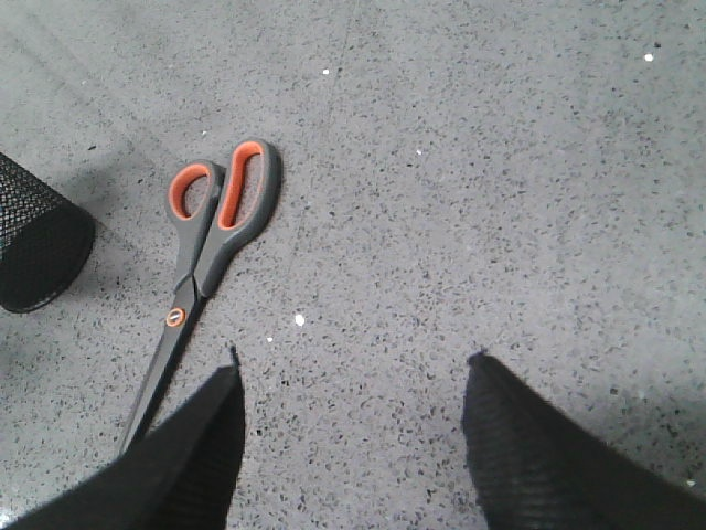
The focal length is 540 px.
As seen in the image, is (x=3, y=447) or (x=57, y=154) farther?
(x=57, y=154)

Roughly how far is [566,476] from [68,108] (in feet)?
1.647

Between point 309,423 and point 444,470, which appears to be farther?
point 309,423

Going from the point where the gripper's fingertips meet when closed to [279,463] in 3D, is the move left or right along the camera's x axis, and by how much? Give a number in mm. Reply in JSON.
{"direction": "left", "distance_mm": 35}

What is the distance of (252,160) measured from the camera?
33.9 centimetres

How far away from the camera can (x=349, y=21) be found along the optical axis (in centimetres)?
38.1

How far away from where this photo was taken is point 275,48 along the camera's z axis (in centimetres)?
39.7

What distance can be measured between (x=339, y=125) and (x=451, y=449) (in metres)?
0.201

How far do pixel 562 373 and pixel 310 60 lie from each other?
0.875 feet

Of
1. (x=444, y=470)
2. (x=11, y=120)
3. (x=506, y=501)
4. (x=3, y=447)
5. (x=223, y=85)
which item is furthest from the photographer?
(x=11, y=120)

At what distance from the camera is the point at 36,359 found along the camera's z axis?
0.330 m

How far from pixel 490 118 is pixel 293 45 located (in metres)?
0.171

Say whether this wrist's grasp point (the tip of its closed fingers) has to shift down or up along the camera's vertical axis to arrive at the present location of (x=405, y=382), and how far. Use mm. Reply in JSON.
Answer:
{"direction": "down", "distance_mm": 25}

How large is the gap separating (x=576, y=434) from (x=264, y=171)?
0.867 feet

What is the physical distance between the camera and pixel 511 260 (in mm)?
246

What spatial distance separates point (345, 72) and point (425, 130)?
0.276ft

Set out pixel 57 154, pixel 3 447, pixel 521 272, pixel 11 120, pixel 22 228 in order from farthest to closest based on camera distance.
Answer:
1. pixel 11 120
2. pixel 57 154
3. pixel 22 228
4. pixel 3 447
5. pixel 521 272

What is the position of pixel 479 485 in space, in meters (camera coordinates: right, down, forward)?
(0.025, 0.047, 0.110)

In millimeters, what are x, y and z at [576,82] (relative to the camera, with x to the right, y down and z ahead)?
(113, -89, 282)

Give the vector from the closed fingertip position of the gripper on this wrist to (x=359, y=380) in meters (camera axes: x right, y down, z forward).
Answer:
(0.000, 0.026, 0.128)

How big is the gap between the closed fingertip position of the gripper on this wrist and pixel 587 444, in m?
0.050

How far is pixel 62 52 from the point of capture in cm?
52.2

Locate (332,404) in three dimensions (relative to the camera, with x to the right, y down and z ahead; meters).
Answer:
(-0.011, 0.068, 0.244)

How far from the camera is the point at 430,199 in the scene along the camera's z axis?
0.917ft

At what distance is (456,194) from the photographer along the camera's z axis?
10.83 inches

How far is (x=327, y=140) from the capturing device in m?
0.329

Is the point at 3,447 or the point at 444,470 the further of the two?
the point at 3,447
